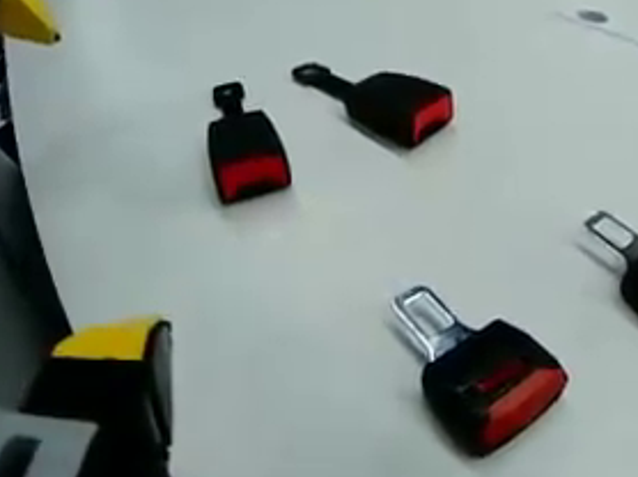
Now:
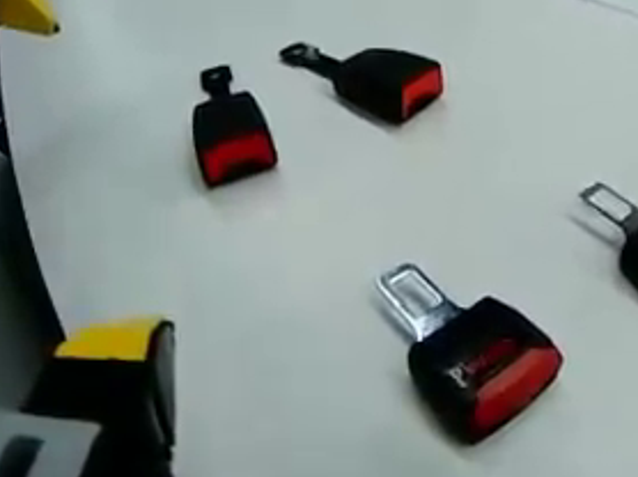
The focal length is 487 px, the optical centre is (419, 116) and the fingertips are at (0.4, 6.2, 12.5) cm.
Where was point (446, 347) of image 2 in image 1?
[458, 366]
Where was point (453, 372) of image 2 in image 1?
[464, 389]
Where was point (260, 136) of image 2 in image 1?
[275, 156]
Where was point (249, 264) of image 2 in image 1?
[263, 282]
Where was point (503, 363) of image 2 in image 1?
[512, 382]
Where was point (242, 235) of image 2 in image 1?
[255, 252]
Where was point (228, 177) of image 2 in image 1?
[242, 195]
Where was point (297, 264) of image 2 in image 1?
[311, 283]
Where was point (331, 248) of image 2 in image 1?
[344, 269]
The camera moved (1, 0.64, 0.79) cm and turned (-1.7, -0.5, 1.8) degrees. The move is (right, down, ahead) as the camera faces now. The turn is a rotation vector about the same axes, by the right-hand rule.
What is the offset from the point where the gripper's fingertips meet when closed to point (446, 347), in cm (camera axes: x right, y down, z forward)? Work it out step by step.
Same point in image 1: (458, 366)
Lens distortion: too large to triangulate
Depth ≈ 17.1 cm
Right of the camera ≈ 1.0 cm
Down from the camera ≈ 8.9 cm
From the fingertips = (right, down, depth) − fingertips = (1.0, 8.9, 17.1) − (0.4, 6.2, 12.5) = (0.6, 2.7, 4.6) cm
Would the fingertips close on that exact spot? no
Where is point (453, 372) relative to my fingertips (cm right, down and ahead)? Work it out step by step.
Same point in image 1: (464, 389)
Lens distortion: too large to triangulate
Depth ≈ 16.1 cm
Right of the camera ≈ 1.2 cm
Down from the camera ≈ 9.4 cm
From the fingertips = (right, down, depth) − fingertips = (1.2, 9.4, 16.1) − (0.4, 6.2, 12.5) = (0.8, 3.2, 3.6) cm
Would the fingertips close on that exact spot? no
